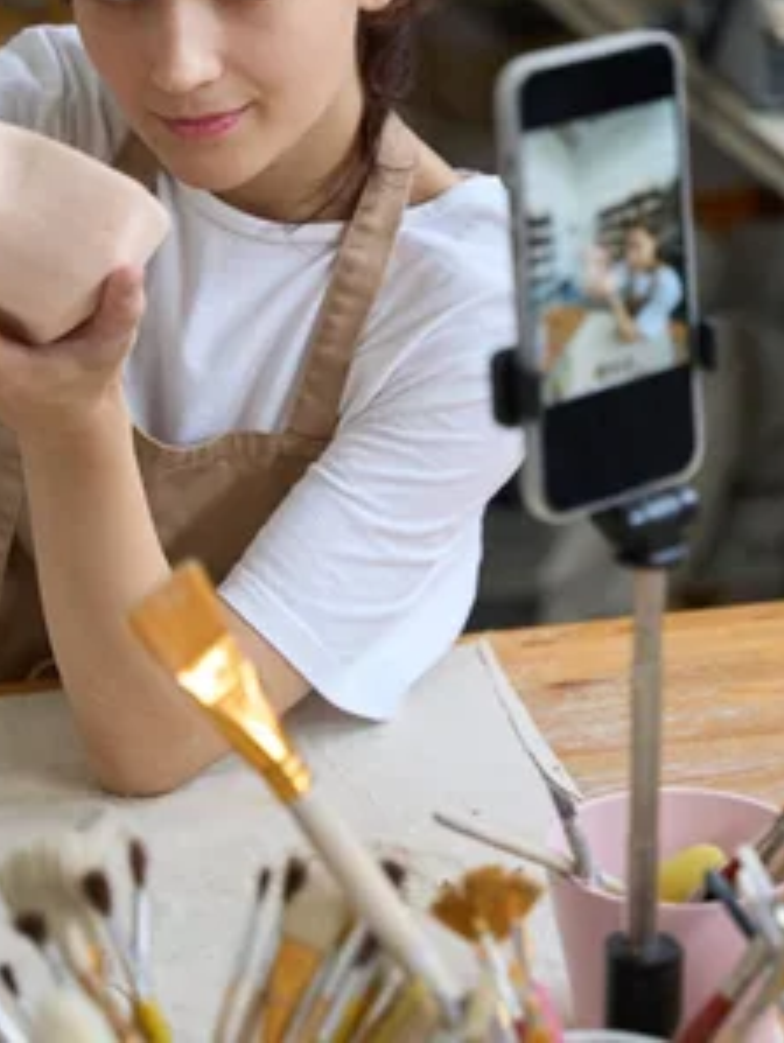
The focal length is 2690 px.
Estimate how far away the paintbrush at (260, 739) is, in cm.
76.6
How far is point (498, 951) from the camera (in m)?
0.795
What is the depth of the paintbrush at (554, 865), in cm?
93.2
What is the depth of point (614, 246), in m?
0.822
